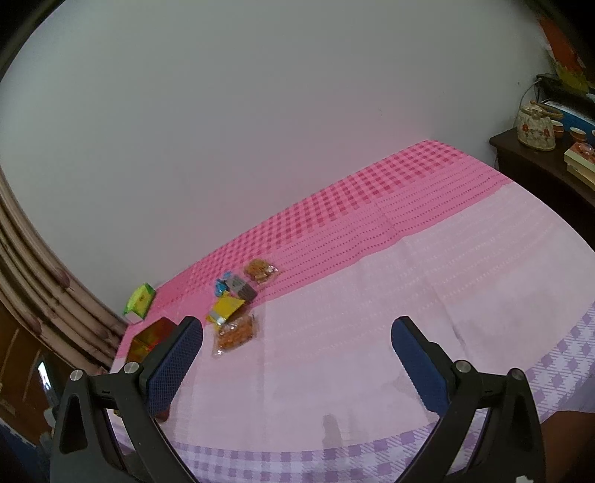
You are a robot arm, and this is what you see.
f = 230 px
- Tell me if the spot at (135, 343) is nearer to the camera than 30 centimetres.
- no
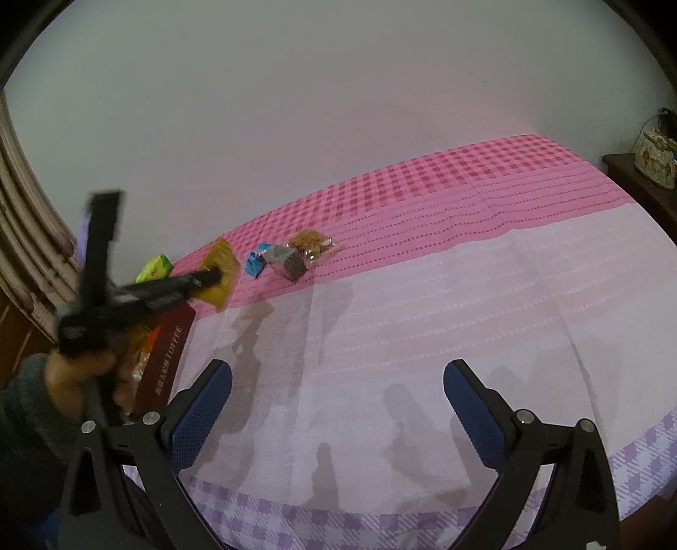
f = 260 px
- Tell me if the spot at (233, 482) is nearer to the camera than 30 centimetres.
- yes
